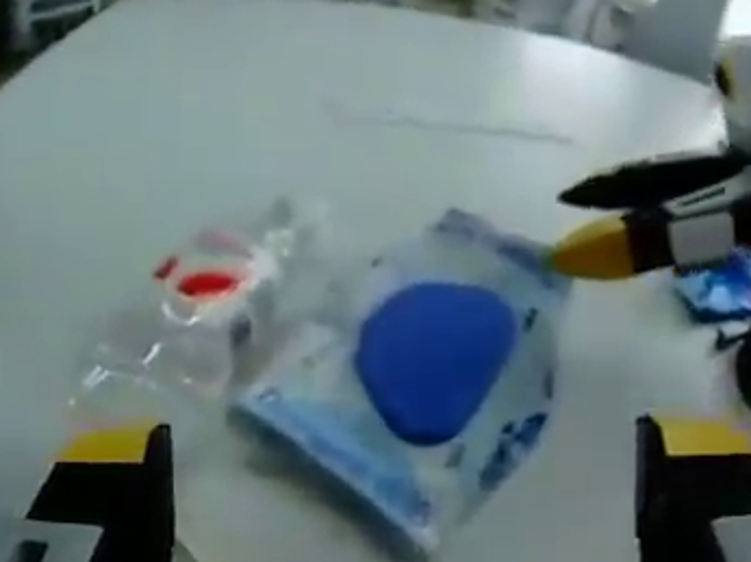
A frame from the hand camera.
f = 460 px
how wide the blue disc is? Use a full sentence. The true width of the blue disc is 0.076 meters.
Between the small blue packet at pixel x=726, y=291 and the blue disc, which is at greater depth? Use a full sentence. From the camera's viewpoint, the farther of the small blue packet at pixel x=726, y=291 and the blue disc is the small blue packet.
